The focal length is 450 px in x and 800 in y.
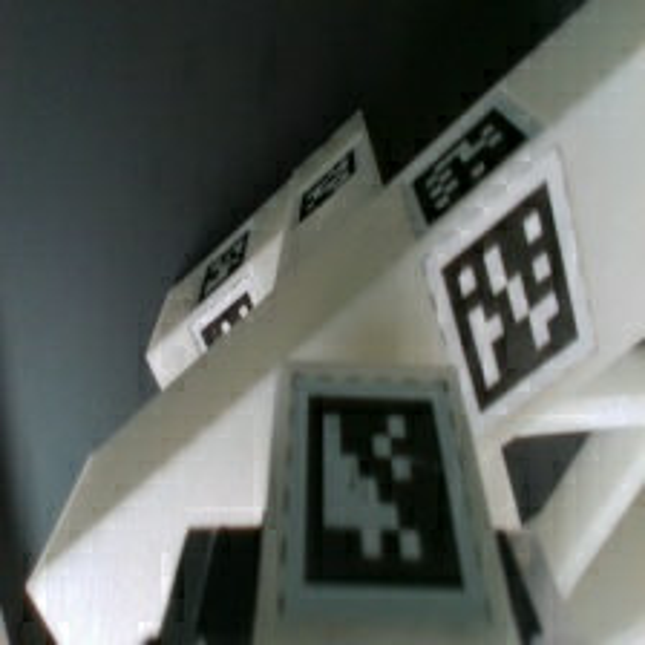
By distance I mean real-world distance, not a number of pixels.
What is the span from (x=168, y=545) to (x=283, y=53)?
11.4 centimetres

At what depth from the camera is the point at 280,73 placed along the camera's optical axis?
175mm

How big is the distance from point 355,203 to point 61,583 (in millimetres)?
86

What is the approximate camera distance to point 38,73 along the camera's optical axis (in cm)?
17.5

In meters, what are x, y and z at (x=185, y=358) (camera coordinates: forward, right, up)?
(0.165, -0.051, -0.008)

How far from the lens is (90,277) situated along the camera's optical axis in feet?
0.635

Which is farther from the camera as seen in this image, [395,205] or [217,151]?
[217,151]

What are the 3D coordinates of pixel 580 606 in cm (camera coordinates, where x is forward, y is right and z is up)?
(10.8, 6.0, -3.9)

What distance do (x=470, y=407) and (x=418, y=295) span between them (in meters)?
0.018

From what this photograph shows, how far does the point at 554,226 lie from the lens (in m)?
0.084

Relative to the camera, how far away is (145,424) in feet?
0.375

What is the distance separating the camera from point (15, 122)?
17.9 cm

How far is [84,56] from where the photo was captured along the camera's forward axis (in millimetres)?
174

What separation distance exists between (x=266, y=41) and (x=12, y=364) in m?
0.140

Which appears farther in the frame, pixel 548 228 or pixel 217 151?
pixel 217 151

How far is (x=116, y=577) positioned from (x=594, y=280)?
0.341ft

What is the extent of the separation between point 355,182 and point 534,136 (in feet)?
0.190

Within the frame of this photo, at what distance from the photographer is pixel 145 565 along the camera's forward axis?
9.9cm

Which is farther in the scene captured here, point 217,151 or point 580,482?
point 217,151

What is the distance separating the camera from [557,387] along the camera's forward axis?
91 mm

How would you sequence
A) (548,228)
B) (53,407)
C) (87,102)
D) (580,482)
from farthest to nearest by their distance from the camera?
(53,407) → (87,102) → (580,482) → (548,228)

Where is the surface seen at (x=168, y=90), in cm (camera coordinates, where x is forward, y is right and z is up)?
(17.6, -6.1, 4.9)

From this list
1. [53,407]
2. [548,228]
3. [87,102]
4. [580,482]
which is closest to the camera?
[548,228]
